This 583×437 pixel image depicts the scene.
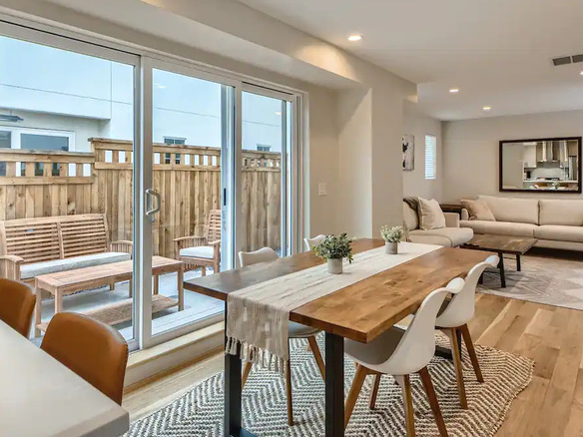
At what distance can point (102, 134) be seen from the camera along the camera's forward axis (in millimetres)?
2571

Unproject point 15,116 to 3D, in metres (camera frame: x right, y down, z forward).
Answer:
(-1.44, -0.53, 2.18)

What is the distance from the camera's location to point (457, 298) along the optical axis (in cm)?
213

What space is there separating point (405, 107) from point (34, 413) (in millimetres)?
5876

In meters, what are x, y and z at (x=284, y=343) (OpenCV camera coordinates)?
(-0.03, 0.48, 1.63)

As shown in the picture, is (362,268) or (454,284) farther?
(362,268)

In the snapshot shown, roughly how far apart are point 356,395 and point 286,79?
106 inches

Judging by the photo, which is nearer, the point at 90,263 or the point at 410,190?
the point at 90,263

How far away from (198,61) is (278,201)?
57.7 inches

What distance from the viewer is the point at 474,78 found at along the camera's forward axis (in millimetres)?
4752

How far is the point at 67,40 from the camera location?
2.32 metres

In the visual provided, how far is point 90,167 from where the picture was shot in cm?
254

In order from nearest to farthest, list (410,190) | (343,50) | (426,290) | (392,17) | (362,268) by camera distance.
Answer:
1. (426,290)
2. (362,268)
3. (392,17)
4. (343,50)
5. (410,190)

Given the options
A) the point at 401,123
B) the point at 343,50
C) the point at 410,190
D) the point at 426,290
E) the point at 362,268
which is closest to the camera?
the point at 426,290

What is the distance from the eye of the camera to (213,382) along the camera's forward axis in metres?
2.49

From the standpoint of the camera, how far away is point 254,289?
1867mm

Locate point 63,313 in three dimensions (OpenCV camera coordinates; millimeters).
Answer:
(-626, 261, 1148)

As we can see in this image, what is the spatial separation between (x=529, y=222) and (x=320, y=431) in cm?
637

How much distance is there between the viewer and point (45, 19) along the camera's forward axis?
2133 millimetres

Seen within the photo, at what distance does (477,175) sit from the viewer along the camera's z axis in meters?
8.02

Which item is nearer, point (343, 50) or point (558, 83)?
point (343, 50)

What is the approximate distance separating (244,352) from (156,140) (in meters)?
1.66

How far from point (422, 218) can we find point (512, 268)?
1302 millimetres
